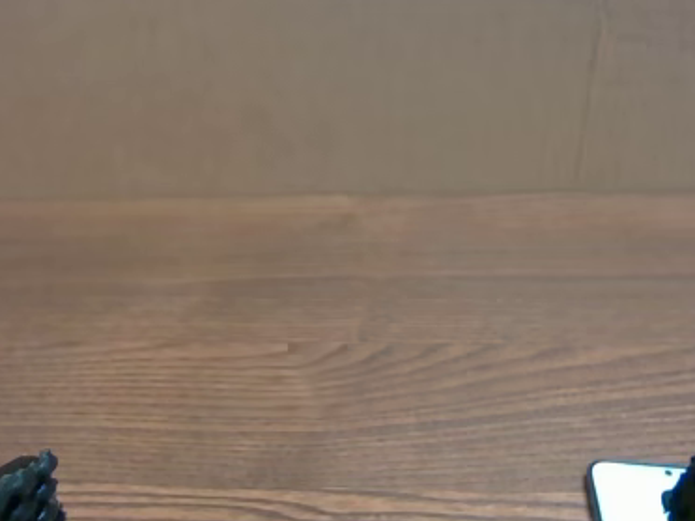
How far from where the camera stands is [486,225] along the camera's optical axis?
0.548 m

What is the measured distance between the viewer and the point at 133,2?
56.0 cm

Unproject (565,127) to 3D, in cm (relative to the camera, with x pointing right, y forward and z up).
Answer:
(20.8, 58.2, 12.7)

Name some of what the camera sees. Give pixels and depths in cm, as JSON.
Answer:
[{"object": "brown cardboard wall", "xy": [348, 70], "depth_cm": 57.3}]

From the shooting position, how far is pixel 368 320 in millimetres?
425

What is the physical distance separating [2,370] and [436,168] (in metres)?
0.415

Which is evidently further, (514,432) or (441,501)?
(514,432)

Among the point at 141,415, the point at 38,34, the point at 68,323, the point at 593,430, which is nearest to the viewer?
the point at 593,430

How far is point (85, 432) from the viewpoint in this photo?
0.341 metres

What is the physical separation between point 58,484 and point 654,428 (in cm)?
31.6

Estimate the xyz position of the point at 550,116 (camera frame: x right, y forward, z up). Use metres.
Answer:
(0.192, 0.579, 0.136)

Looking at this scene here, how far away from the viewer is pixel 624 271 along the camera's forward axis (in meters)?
0.466

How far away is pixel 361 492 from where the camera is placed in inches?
11.63

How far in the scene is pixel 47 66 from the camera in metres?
0.593

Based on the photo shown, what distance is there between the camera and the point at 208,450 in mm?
324

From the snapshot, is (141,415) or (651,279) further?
(651,279)

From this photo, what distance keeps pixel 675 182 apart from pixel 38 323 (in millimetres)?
585

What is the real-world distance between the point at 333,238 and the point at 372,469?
265 millimetres
